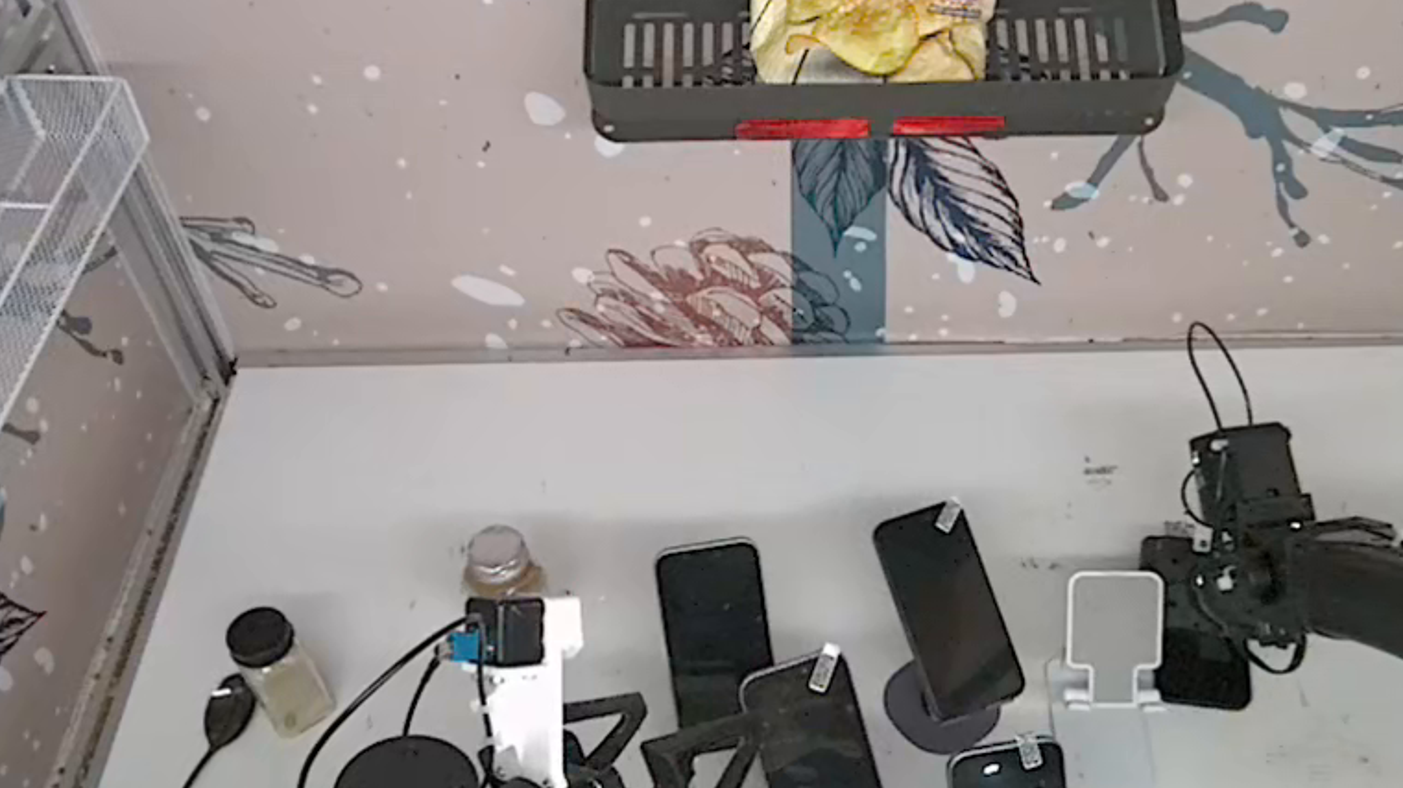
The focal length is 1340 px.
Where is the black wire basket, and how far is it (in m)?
(1086, 37), 0.959 m
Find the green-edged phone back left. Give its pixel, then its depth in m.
(717, 622), 0.897 m
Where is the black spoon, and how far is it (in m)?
(227, 709), 0.990 m
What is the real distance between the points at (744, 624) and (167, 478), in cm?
62.0
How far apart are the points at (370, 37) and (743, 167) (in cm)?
31.3
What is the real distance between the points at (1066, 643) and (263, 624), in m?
0.559
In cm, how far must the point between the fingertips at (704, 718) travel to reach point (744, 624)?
19.8
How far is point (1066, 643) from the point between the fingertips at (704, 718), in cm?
33.2
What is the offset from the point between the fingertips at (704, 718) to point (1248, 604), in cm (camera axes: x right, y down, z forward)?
31.7, -5.1, 8.6
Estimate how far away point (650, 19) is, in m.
0.960
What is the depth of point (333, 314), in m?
1.244
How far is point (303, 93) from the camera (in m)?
1.080
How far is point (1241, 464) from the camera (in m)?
0.852
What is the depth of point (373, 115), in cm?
109.2
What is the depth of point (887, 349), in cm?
127.4
